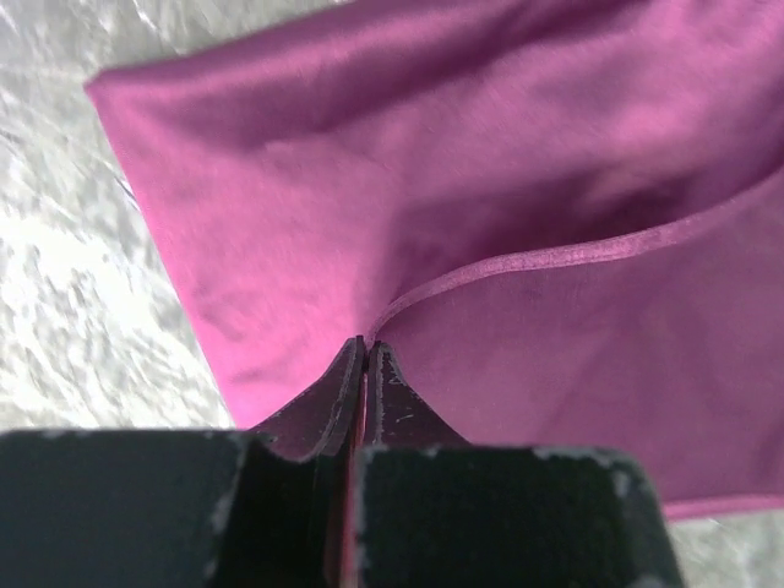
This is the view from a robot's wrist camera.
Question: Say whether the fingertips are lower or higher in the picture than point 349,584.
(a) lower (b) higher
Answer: (b) higher

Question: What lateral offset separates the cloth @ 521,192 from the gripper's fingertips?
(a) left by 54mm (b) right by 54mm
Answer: (b) right by 54mm

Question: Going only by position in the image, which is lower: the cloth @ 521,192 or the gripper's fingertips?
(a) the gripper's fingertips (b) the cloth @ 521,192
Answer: (a) the gripper's fingertips

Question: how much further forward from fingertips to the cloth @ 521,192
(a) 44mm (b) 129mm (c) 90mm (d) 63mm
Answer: (d) 63mm

